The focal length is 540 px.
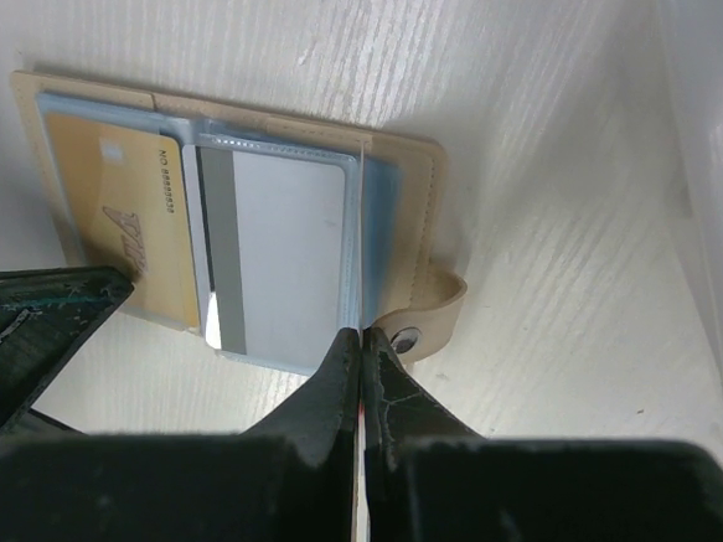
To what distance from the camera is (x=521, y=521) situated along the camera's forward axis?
30 millimetres

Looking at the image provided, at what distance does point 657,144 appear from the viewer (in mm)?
143

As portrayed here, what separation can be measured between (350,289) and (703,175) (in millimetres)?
110

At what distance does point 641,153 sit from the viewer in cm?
14.5

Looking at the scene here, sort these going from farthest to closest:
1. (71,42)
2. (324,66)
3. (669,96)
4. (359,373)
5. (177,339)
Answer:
1. (177,339)
2. (71,42)
3. (324,66)
4. (669,96)
5. (359,373)

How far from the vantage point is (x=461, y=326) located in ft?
0.63

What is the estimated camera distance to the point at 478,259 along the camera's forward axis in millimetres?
177

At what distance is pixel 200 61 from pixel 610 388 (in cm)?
17.7

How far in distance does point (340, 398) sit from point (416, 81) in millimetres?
101

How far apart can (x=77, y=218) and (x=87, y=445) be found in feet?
0.69

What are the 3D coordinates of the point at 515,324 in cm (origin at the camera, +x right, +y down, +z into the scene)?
(5.3, 1.8, 18.4)

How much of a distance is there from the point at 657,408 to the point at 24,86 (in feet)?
0.83

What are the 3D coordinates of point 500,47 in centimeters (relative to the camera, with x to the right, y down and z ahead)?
(3.7, -6.0, 14.4)

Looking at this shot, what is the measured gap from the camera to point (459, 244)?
0.18 meters

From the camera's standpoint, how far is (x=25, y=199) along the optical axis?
232 millimetres

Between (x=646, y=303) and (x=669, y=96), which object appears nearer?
(x=669, y=96)

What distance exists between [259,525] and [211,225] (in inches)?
6.79

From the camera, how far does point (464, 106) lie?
0.15 m

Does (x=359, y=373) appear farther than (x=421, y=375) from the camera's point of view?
No

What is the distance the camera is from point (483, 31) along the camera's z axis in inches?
5.65

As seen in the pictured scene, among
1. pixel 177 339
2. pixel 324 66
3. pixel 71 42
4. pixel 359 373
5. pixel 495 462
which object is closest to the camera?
pixel 495 462

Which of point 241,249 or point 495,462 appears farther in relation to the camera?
point 241,249

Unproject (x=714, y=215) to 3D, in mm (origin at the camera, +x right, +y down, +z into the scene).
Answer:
(92, -15, 138)
